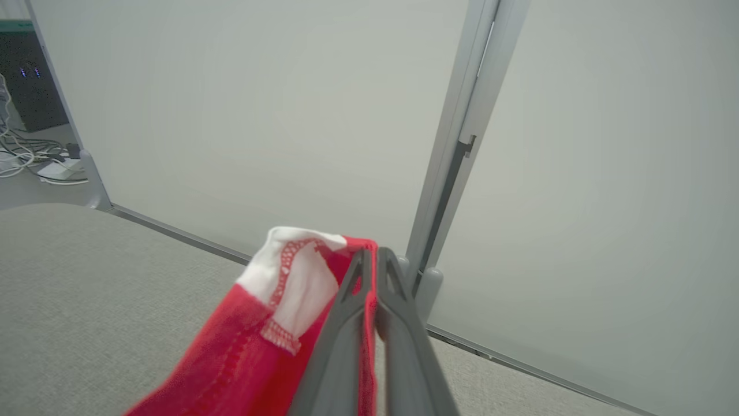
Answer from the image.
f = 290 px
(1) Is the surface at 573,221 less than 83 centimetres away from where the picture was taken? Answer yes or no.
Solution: Yes
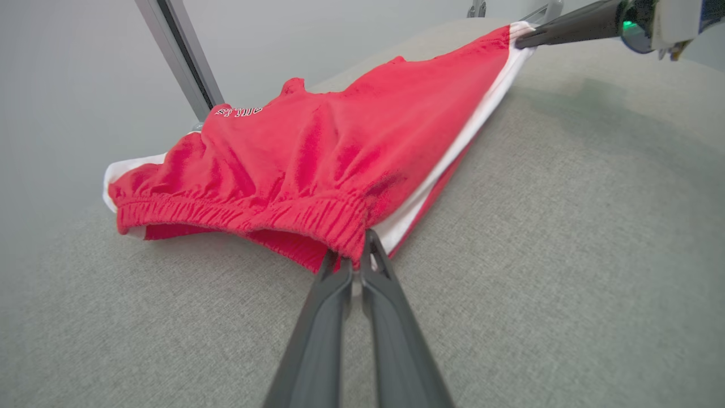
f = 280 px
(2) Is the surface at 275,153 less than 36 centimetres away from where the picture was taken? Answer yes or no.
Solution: Yes
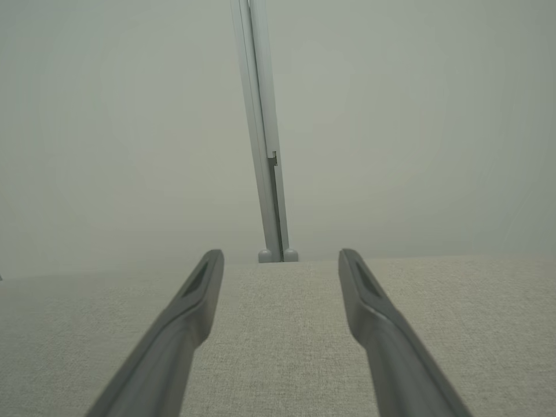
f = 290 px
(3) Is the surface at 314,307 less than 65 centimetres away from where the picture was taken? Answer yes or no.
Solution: Yes
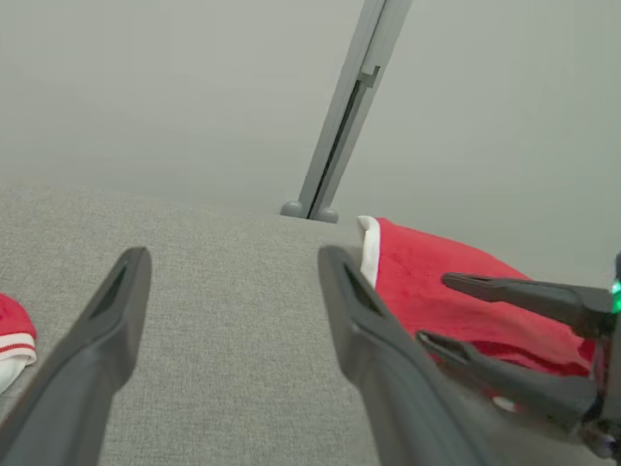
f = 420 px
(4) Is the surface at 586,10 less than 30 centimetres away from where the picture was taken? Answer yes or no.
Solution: No
